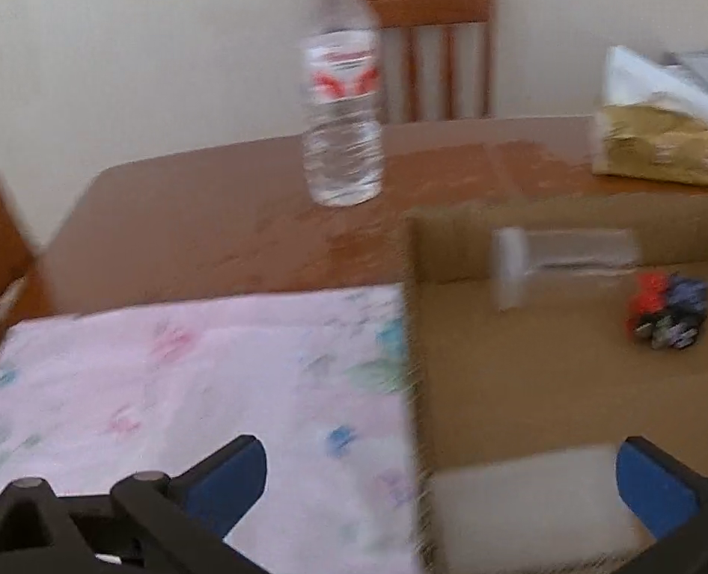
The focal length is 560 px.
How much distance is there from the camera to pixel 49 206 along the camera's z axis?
54.08 inches

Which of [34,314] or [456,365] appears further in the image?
[34,314]

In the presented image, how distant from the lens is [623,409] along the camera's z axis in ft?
0.928

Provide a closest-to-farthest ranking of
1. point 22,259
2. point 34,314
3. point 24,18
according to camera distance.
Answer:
point 34,314 < point 22,259 < point 24,18

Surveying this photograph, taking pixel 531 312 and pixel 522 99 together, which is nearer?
pixel 531 312

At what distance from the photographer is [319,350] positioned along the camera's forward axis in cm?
36.7

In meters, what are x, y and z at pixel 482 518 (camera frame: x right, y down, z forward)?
(0.050, 0.094, 0.208)

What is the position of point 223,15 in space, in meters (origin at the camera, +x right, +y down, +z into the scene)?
(-0.308, -0.598, 1.115)

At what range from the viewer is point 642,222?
14.00 inches

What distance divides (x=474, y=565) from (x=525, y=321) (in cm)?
19.0

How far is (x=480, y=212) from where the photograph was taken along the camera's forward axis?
0.356 m

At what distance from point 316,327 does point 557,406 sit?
169 millimetres

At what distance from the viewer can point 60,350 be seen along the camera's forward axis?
1.293ft

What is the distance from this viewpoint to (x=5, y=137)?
123.7 cm

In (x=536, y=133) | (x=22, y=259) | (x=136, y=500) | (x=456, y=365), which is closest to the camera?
(x=136, y=500)

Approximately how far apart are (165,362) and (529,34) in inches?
44.94

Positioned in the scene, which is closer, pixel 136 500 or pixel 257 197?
pixel 136 500

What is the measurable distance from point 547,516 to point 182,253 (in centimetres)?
38.3

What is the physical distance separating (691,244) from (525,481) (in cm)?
26.2

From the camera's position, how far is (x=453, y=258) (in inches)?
14.77

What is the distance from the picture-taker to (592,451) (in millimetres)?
220

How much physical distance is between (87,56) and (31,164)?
348 mm

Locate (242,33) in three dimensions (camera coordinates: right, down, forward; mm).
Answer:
(-266, -564, 1145)
